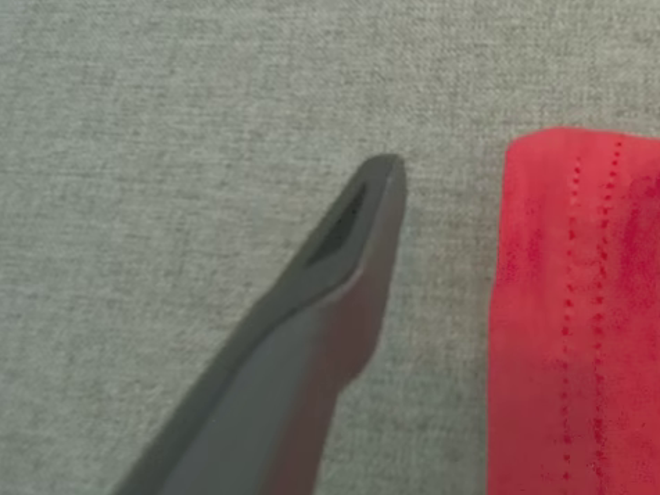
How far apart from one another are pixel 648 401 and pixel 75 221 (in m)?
0.111

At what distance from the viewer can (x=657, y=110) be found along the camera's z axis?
11.2cm

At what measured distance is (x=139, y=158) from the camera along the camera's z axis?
0.479ft

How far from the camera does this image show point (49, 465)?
0.450 feet

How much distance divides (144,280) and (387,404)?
0.168 feet

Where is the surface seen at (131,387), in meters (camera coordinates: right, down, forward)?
(-0.033, 0.023, 0.135)

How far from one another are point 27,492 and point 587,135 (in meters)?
0.113

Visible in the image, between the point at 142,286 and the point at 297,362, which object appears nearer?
the point at 297,362

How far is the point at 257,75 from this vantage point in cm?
14.2

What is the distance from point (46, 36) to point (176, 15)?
0.031 meters

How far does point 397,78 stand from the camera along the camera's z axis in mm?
131

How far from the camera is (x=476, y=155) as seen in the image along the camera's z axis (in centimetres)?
12.2

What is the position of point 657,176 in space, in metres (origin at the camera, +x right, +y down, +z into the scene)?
(0.054, -0.011, 0.104)

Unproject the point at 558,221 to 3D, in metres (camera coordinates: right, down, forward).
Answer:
(0.037, -0.004, 0.106)

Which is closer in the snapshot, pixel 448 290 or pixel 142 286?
pixel 448 290

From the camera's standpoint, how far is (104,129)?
0.494ft

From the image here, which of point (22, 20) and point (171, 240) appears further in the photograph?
point (22, 20)

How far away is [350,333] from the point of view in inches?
3.41

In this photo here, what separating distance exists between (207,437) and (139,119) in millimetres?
92

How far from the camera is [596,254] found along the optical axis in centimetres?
10.5

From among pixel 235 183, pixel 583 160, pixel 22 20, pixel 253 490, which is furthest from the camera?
pixel 22 20

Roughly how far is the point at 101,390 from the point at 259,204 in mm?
41

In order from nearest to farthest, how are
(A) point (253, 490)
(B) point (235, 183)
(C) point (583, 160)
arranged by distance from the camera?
1. (A) point (253, 490)
2. (C) point (583, 160)
3. (B) point (235, 183)
